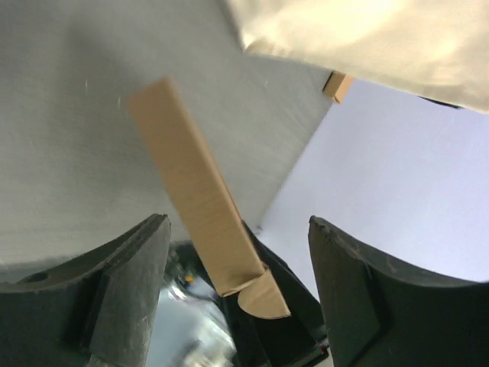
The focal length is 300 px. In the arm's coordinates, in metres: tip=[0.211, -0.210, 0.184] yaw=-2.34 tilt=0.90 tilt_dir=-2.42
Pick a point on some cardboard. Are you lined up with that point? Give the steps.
Cardboard: at (194, 183)
Spot straight below the gripper: (47, 88)
Error right in the image ≈ 0.012 m
Error up in the image ≈ -0.017 m
Image right, in the arm's axes = (cos(yaw), sin(yaw)) = (cos(-2.34), sin(-2.34)) = (-0.696, -0.718)
Image up, in the arm's axes = (-sin(yaw), cos(yaw)) = (0.718, -0.696)
Move = error right * image right + error up * image up = 0.012 * (-0.696, -0.718) + (-0.017) * (0.718, -0.696) = (-0.021, 0.003) m
Goal = tip + move = (0.211, -0.210) + (-0.021, 0.003) = (0.190, -0.207) m
Distance to move = sqrt((-0.021)^2 + 0.003^2) = 0.021 m
Lined up (within 0.02 m)? 0.021 >= 0.02, so no
